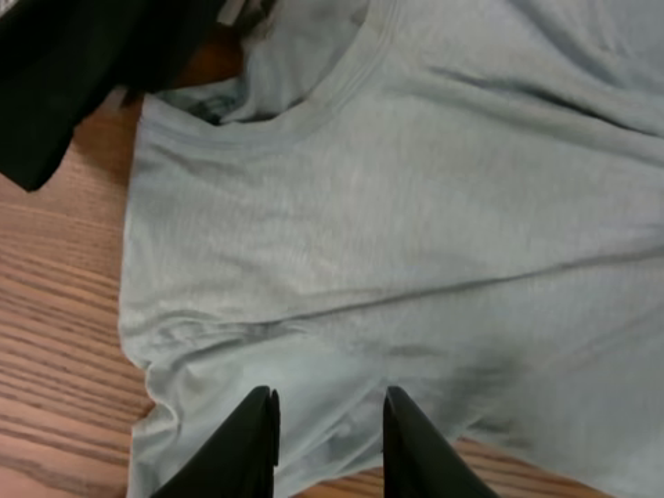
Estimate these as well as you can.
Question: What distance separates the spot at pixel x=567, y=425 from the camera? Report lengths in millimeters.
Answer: 305 millimeters

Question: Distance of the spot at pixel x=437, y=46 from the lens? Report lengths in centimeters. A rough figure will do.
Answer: 26 centimeters

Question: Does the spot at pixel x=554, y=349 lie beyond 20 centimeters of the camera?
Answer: yes

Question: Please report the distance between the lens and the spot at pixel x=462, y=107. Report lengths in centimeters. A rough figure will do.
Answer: 27 centimeters

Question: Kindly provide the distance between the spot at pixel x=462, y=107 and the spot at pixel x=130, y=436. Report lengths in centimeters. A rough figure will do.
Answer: 27 centimeters

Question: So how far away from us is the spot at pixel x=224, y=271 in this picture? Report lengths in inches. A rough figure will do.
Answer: 10 inches

